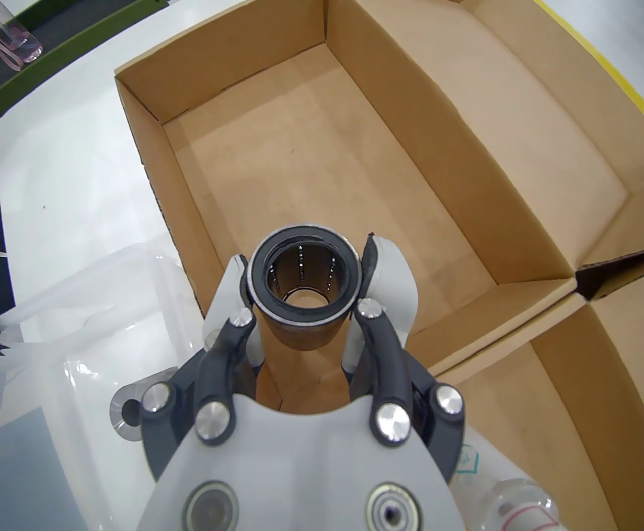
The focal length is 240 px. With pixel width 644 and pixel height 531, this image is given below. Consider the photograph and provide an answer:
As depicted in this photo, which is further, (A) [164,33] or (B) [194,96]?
(A) [164,33]

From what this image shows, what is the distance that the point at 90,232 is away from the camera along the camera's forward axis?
9.55 inches

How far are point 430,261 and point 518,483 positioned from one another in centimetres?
14.5

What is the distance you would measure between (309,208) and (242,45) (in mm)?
172

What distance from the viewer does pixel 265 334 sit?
20.0 centimetres

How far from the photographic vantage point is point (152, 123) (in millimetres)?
228

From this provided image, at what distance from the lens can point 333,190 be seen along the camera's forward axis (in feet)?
0.722

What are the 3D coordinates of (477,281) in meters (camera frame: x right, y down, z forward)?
(0.139, 0.020, 0.193)

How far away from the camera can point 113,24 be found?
52.5cm

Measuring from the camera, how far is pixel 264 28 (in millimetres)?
214

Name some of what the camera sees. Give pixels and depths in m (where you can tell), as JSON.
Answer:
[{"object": "cardboard box", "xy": [312, 151], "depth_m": 0.229}, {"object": "metal bearing", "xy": [302, 334]}]

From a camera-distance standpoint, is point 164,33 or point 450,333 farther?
point 164,33

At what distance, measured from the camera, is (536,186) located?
14.3cm

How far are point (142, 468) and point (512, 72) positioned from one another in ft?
1.669

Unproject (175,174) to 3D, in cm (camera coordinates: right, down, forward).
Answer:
(-12.5, -7.8, 21.9)

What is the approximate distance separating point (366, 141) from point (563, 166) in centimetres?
15.7

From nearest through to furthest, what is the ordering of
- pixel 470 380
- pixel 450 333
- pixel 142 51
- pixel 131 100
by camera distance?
pixel 450 333 → pixel 470 380 → pixel 131 100 → pixel 142 51

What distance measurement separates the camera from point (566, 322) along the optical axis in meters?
0.141
